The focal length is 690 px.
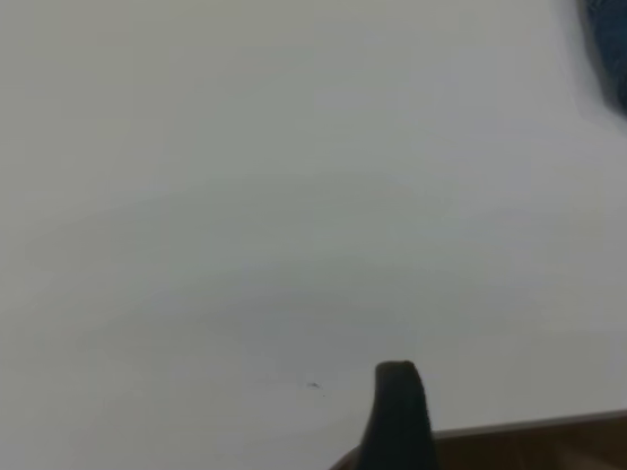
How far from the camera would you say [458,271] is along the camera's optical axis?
44.5 centimetres

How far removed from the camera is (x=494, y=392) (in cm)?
39.8

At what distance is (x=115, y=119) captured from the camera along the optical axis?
0.53m

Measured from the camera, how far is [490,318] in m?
0.42

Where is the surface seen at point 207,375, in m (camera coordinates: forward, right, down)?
(0.408, -0.063, 0.083)

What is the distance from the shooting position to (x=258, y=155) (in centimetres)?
50.6

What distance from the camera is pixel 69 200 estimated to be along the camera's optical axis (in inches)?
19.14

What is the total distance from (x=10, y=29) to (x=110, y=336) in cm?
30.3

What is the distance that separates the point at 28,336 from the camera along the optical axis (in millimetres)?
426

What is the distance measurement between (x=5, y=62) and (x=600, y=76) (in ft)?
1.52

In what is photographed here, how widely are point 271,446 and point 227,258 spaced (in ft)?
0.43

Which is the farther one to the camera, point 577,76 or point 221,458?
point 577,76

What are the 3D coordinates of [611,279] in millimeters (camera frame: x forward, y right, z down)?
(438, 188, 28)

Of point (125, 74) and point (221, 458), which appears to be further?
point (125, 74)

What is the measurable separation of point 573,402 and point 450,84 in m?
0.26

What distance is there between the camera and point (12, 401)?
1.318ft

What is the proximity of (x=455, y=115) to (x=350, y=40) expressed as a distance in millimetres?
113

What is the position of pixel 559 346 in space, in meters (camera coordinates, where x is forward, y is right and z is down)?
(0.413, 0.147, 0.067)

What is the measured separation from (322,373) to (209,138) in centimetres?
20.6

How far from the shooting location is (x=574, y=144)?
0.50 meters
